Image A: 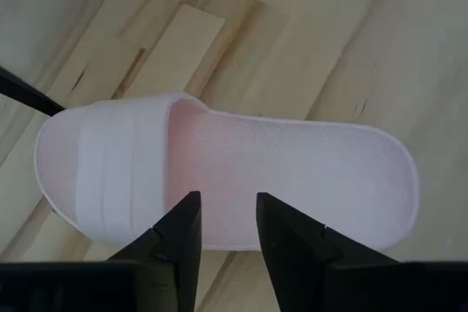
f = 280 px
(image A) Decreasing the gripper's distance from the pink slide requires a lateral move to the left.
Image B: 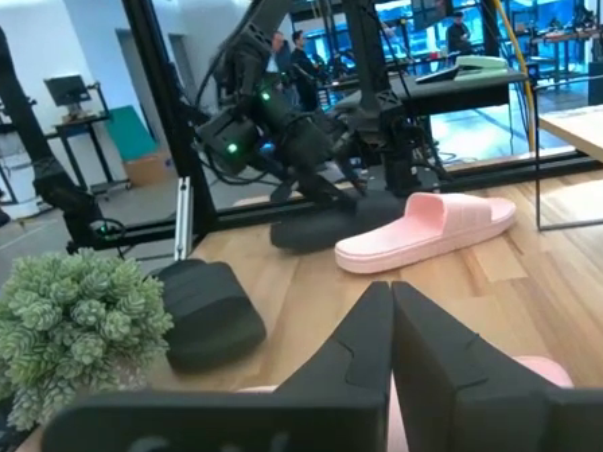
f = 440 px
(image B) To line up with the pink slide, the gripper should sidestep right.
